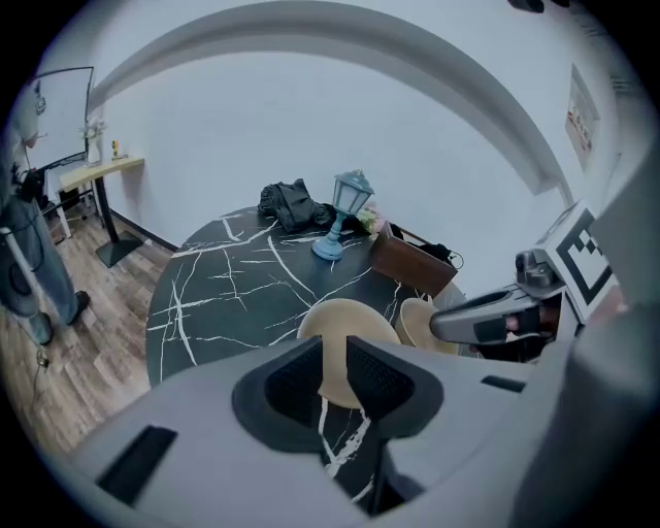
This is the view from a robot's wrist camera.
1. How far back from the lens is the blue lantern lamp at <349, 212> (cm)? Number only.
28.8
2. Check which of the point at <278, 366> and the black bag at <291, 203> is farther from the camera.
black bag at <291, 203>
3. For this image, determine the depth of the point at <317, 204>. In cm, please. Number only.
44.8
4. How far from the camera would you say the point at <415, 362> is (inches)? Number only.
2.4
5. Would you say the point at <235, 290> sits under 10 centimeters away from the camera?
no
